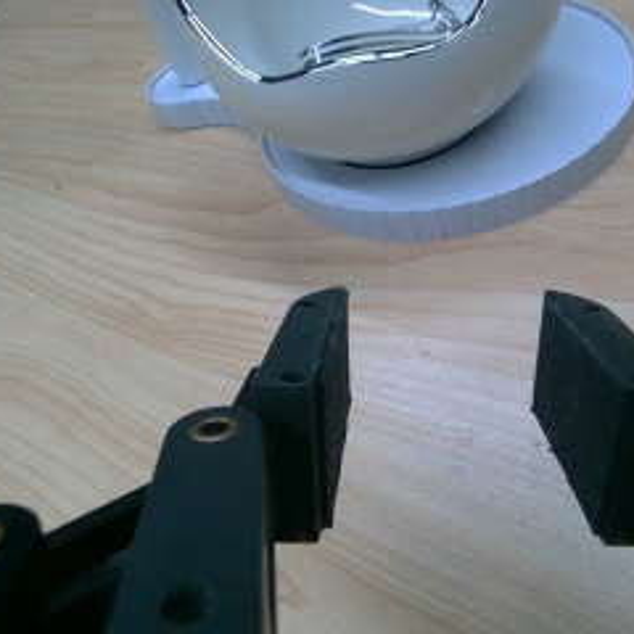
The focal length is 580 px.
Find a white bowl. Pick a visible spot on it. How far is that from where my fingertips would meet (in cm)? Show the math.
Where the fingertips would meet: at (443, 350), depth ≈ 11.2 cm
White bowl: at (365, 80), depth ≈ 17.0 cm
Forward = object depth − fingertip depth = 17.0 − 11.2 = 5.8 cm
Right of the fingertips ≈ -1.8 cm
Down from the fingertips ≈ -7.6 cm
Distance = √(forward² + right² + down²) = √(5.8² + (-1.8)² + (-7.6)²) = 9.7 cm
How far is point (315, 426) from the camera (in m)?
0.08
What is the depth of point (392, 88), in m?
0.17
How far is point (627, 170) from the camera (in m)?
0.22
